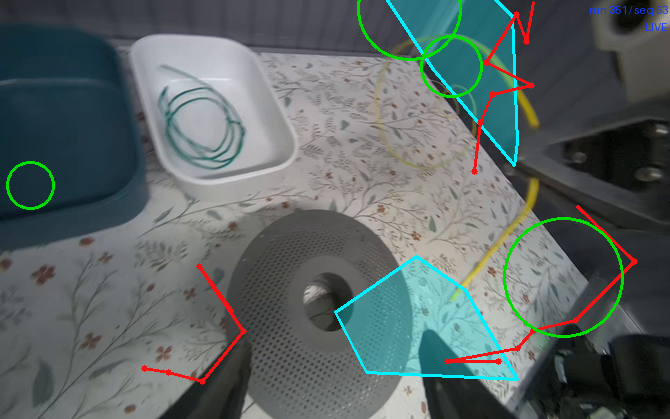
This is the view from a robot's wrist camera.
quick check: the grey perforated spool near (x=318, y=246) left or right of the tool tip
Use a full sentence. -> The grey perforated spool near (x=318, y=246) lies to the gripper's left.
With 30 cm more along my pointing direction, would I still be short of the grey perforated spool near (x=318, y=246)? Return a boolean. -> false
